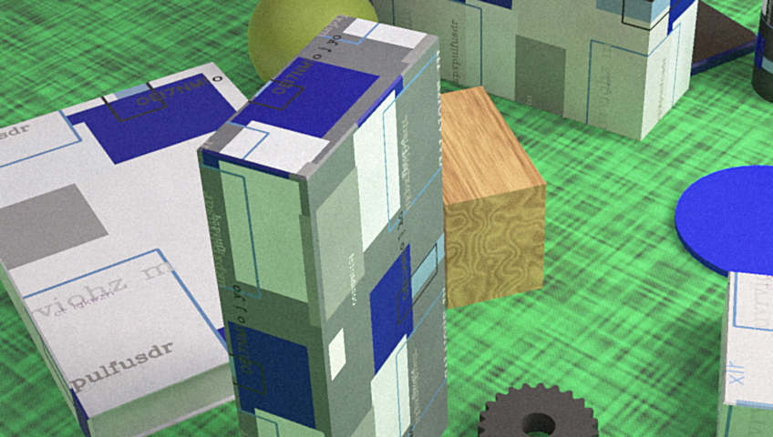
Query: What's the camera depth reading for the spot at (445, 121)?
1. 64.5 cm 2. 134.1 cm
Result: 1
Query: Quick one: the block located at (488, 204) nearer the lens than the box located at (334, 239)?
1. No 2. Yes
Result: 1
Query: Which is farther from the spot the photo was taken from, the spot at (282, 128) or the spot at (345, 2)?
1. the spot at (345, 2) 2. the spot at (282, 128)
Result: 1
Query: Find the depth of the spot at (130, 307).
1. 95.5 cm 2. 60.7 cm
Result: 2
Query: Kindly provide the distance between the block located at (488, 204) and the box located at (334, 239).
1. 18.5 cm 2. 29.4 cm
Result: 1
